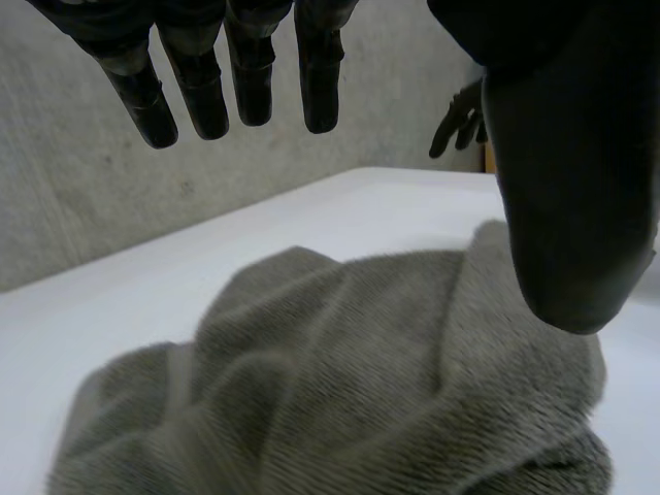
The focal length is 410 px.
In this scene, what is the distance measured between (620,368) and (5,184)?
2.480 feet

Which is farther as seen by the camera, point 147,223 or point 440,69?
point 440,69

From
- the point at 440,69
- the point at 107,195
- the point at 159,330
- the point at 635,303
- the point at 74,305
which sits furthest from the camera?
the point at 440,69

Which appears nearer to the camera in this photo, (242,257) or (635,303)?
(635,303)

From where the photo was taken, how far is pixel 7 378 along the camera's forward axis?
0.372 m

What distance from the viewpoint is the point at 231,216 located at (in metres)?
0.789

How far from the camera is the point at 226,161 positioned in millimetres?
791

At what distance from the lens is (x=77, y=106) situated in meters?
0.616

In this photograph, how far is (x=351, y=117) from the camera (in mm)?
970

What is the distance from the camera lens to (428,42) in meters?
1.087

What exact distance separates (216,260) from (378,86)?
0.672 meters

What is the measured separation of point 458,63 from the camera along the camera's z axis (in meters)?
1.188

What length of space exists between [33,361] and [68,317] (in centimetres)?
8.9

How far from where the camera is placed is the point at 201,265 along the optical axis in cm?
55.8

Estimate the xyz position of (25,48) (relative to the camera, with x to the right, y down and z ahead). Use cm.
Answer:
(-42.9, -28.4, 56.4)

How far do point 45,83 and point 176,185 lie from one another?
0.239 metres

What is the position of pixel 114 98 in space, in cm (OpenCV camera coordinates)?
(-34.8, -24.6, 64.7)

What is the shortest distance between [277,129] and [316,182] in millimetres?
151

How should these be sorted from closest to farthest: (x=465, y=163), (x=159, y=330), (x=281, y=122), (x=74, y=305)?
(x=159, y=330), (x=74, y=305), (x=281, y=122), (x=465, y=163)

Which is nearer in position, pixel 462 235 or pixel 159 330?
pixel 159 330

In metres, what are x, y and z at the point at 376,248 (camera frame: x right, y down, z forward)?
(0.059, -0.004, 0.521)

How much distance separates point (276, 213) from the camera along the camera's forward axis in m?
0.741

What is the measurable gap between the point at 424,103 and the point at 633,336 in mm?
953
